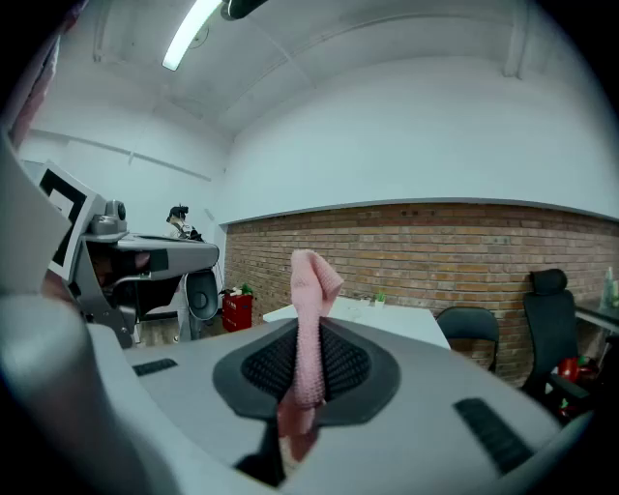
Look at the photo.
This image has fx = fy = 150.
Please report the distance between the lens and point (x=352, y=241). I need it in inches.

41.5 inches.

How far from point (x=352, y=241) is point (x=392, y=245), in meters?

Around 0.282 meters, point to point.

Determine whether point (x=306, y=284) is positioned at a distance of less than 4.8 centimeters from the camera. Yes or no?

no

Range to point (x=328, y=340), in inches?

Roughly 3.5 inches.

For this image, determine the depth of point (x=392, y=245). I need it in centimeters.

That's 90.3 centimeters.

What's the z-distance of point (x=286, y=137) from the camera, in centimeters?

It's roughly 135.1 centimeters from the lens.

